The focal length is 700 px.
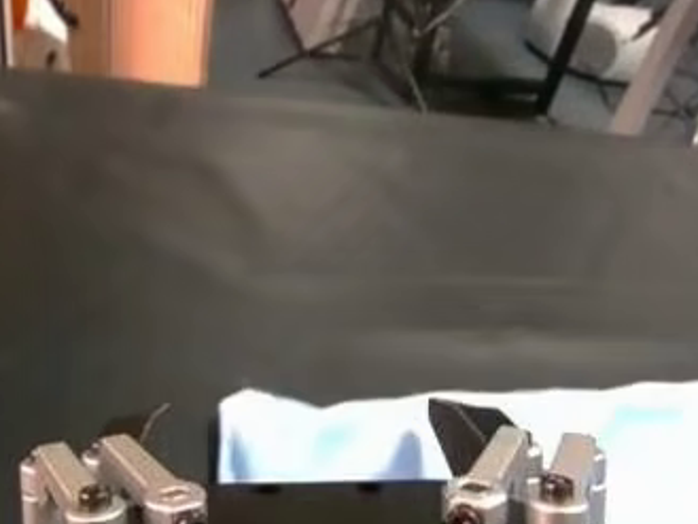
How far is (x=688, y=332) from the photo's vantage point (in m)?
0.330

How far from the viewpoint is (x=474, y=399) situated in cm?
26.6

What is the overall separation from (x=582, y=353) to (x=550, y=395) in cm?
4.0

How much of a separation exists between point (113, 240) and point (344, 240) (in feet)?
0.341

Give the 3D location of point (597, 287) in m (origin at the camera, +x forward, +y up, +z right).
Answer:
(0.340, -0.012, 0.115)

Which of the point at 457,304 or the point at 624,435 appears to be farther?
the point at 457,304

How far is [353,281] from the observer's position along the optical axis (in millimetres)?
304

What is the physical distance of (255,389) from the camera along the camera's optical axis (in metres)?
0.248

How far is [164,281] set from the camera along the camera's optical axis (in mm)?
278

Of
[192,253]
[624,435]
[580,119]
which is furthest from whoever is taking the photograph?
[580,119]

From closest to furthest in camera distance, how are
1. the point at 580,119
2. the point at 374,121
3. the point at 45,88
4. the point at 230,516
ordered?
the point at 230,516, the point at 45,88, the point at 374,121, the point at 580,119

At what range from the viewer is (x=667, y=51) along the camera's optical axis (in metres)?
1.647

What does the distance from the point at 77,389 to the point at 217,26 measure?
2529 mm

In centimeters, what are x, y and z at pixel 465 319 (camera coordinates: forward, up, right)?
(30.1, -2.4, 4.8)

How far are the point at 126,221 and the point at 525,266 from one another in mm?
187

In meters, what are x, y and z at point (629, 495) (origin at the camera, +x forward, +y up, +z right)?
(0.247, -0.079, 0.094)

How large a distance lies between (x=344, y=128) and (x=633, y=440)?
0.739 ft

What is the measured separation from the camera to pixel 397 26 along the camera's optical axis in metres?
2.196

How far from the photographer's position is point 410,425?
257 mm

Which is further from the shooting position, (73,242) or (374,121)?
(374,121)

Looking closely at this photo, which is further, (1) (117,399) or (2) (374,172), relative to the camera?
(2) (374,172)

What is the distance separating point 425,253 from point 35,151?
194 millimetres

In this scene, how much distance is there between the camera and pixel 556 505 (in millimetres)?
161
